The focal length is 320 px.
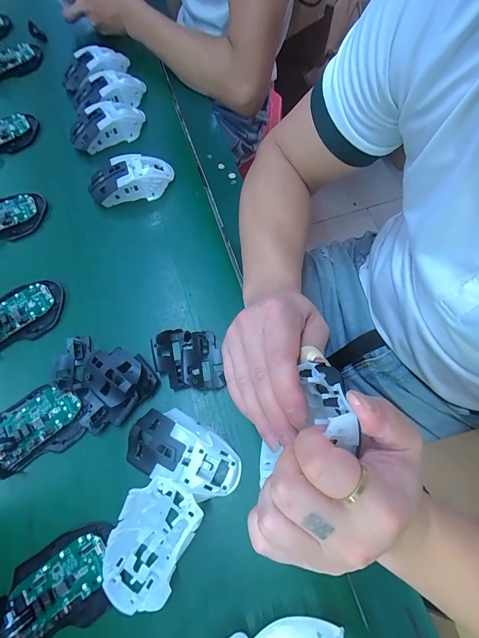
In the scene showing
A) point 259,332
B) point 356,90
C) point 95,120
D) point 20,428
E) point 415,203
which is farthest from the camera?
point 95,120

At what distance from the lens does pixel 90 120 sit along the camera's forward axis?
45.0 cm

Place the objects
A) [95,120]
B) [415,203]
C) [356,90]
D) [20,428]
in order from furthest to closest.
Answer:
1. [95,120]
2. [20,428]
3. [415,203]
4. [356,90]

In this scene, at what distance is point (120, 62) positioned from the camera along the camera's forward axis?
1.676 ft

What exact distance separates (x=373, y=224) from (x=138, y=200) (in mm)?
1159

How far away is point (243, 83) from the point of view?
0.466m

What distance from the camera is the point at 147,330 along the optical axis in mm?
374

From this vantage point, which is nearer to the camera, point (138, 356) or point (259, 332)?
point (259, 332)

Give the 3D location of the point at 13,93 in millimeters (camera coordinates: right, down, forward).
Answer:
(-392, -393, 548)

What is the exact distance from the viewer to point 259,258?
32.8cm

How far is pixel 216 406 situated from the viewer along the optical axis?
1.140 ft

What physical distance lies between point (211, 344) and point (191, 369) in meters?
0.037

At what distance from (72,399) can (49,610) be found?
18.3 cm

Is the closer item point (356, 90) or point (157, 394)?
point (356, 90)

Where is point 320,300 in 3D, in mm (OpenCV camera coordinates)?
(120, -28, 466)

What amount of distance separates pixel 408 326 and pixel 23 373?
1.464 ft

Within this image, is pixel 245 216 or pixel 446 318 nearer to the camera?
pixel 446 318

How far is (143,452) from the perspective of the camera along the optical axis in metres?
0.313

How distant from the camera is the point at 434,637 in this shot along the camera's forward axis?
275 millimetres

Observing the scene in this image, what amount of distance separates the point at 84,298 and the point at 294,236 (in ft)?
0.882

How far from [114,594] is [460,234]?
0.431 meters

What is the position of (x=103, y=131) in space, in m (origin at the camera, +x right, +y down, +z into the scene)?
(-0.197, -0.271, 0.455)

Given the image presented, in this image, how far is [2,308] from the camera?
0.385 metres
